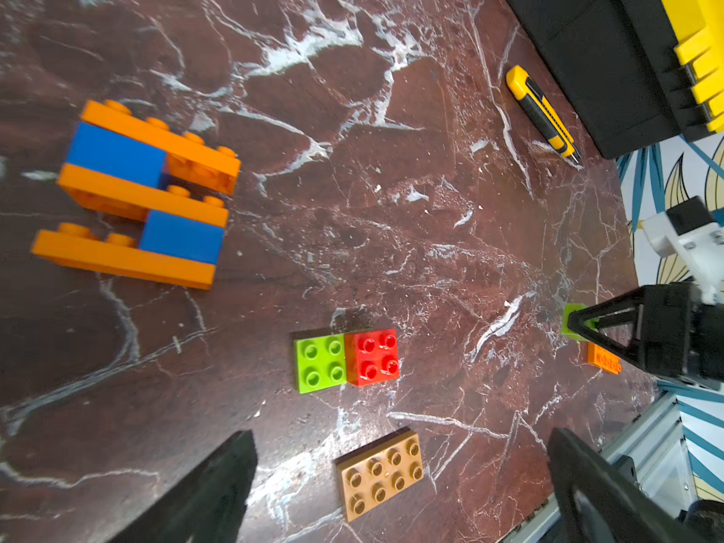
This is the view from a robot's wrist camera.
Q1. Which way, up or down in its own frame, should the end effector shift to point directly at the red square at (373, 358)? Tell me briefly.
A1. Move down.

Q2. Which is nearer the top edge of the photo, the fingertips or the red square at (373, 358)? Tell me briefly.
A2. The red square at (373, 358) is nearer the top of the photo than the fingertips.

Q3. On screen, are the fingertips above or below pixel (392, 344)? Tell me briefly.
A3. The fingertips appear below pixel (392, 344) in the picture.

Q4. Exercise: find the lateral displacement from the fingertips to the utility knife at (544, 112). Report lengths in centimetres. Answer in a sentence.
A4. Relative to the jaws, the side-to-side position of the utility knife at (544, 112) is 19 cm to the right.

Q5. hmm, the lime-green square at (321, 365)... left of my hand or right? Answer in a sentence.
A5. From the hand's current position, the lime-green square at (321, 365) is to the left.

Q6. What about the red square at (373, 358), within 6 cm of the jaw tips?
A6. no

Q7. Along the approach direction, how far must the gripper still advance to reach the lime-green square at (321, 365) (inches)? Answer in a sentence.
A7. The along-axis distance from the fingertips to the lime-green square at (321, 365) works out to 4 in.

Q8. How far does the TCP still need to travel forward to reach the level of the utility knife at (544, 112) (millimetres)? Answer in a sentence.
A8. Counting only the direction the gripper points, the utility knife at (544, 112) is ahead of the jaw tips by 370 mm.

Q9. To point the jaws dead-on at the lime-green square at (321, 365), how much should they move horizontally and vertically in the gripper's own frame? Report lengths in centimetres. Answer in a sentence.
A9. It's 5 cm to the left and 6 cm down in the gripper's frame.

